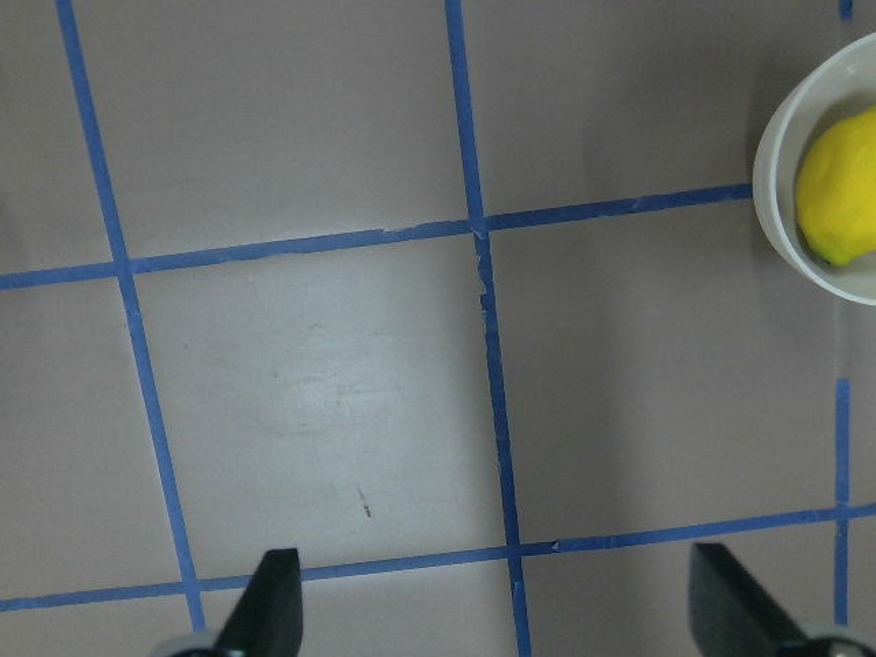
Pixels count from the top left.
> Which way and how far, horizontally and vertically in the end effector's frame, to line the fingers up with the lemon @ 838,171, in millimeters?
215 millimeters to the right, then 125 millimeters up
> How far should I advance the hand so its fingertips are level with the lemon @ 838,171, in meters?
0.223 meters
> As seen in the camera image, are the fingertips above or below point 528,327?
below
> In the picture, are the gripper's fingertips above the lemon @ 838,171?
no
